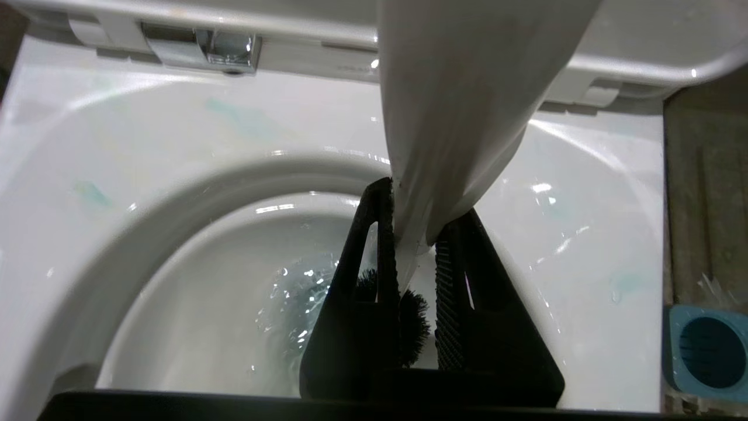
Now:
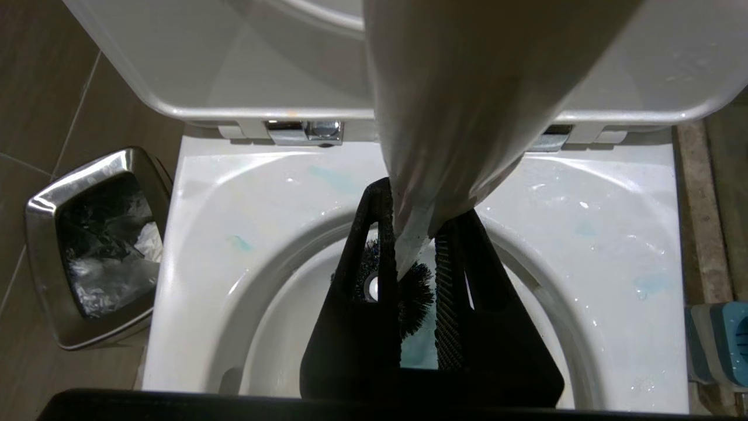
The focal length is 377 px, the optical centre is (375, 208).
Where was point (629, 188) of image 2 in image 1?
[611, 165]
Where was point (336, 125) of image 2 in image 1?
[248, 42]
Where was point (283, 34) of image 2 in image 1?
out of view
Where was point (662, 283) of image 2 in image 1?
[640, 284]
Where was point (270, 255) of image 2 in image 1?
[138, 214]
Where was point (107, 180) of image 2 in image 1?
out of view
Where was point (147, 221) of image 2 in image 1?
hidden
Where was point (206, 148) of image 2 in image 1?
[59, 58]
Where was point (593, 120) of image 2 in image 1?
[582, 69]
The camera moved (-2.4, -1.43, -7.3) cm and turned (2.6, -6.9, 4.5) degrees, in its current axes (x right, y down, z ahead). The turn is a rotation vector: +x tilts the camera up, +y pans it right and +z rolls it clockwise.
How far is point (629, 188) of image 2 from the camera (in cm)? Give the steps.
In image 1: (611, 165)
Lens distortion: small
Without the rotation = (611, 165) rotated by (-2.6, 6.9, -4.5) degrees = (674, 157)
Shift in x = 674 - 629 = 45 px
Pixels from centre = 674 - 375 = 299 px
Depth = (focal length · move right - pixels from centre · move ahead) / shift = (377 · (-2.4) - 299 · (-7.3)) / 45 = (-904.8 - (-2182.7)) / 45 = 1277.9 / 45 = 28.4 cm
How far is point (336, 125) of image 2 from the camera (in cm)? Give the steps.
In image 1: (248, 42)
Lens distortion: small
Without the rotation = (248, 42) rotated by (-2.6, 6.9, -4.5) degrees = (287, 75)
Shift in y = 75 - 125 = -50 px
Pixels from centre = 75 - 208 = -133 px
Depth = (focal length · move down - pixels from centre · move ahead) / shift = (377 · (-1.43) - (-133) · (-7.3)) / (-50) = (-539.11 - 970.9) / (-50) = -1510.01 / (-50) = 30.2 cm
